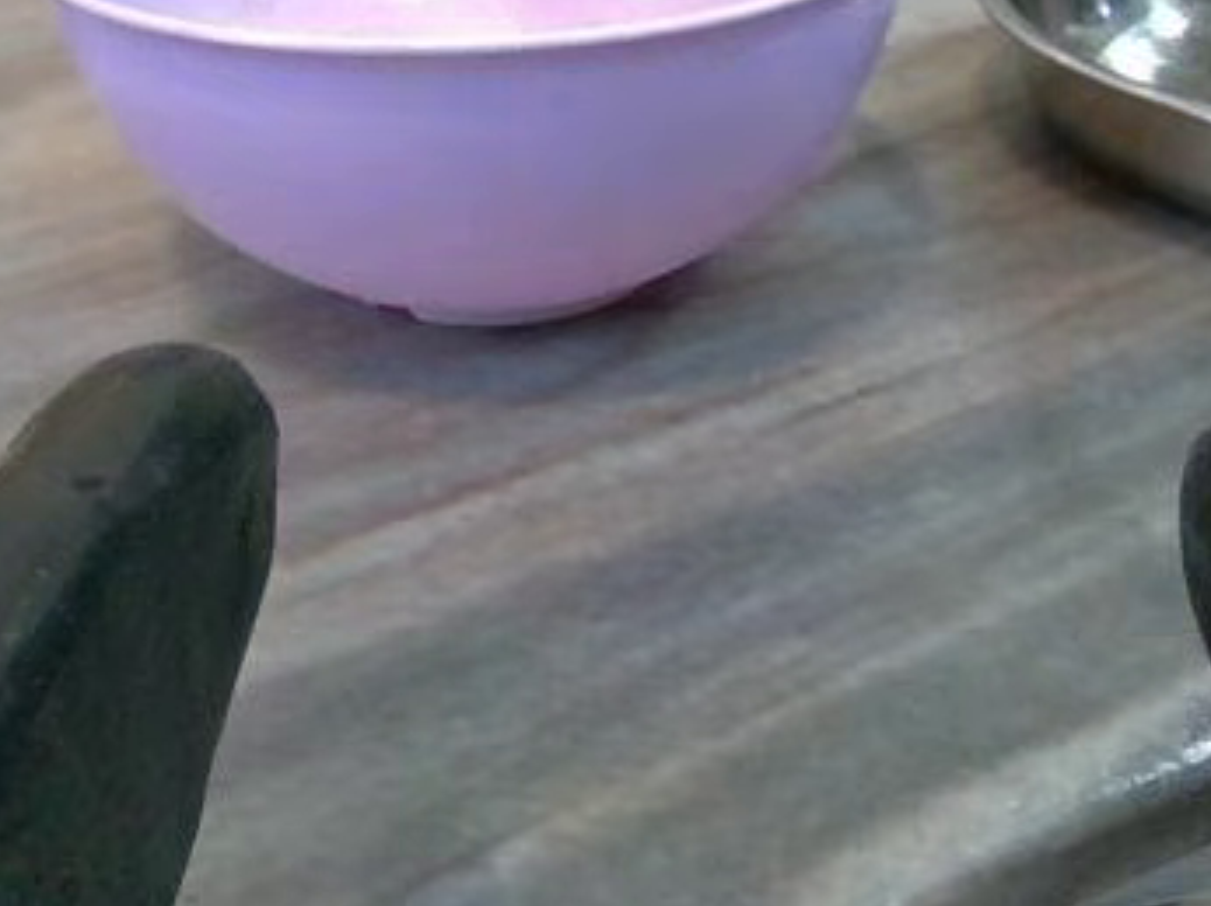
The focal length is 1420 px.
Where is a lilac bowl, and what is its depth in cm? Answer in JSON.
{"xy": [470, 64], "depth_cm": 17.2}
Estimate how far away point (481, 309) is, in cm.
22.1
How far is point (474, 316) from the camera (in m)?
0.23
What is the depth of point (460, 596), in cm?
18.1
